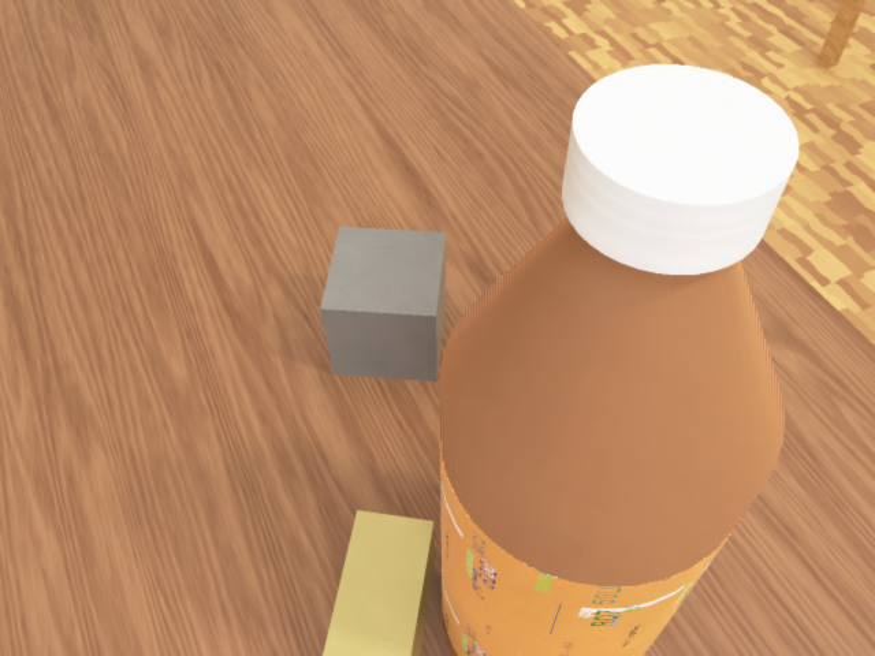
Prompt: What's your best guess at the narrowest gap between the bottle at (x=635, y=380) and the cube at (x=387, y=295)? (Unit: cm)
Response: 6.9

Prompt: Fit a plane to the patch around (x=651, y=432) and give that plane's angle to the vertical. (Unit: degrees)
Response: 27

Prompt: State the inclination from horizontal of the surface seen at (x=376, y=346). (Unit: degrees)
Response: 90

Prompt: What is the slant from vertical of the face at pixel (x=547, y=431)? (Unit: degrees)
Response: 27

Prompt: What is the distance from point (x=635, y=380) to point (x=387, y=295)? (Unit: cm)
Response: 18.5

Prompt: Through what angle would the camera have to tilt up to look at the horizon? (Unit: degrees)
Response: 52

